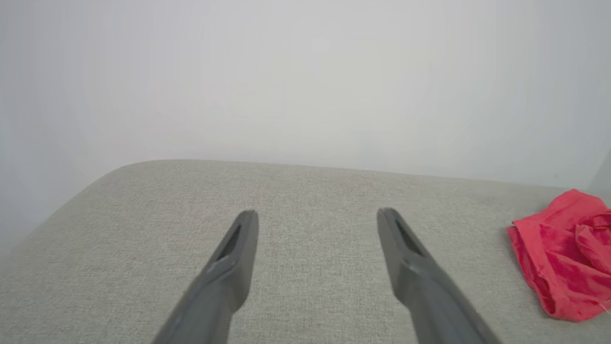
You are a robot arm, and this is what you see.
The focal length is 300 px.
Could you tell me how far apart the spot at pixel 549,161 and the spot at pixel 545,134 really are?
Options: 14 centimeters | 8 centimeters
8 centimeters

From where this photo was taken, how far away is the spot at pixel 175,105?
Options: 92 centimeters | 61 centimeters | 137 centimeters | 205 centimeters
61 centimeters

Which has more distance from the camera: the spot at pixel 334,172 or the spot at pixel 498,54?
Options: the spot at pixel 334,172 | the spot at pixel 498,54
the spot at pixel 498,54

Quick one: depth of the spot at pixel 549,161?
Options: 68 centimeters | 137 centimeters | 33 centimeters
68 centimeters

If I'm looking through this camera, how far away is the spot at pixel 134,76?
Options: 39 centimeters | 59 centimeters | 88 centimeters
59 centimeters

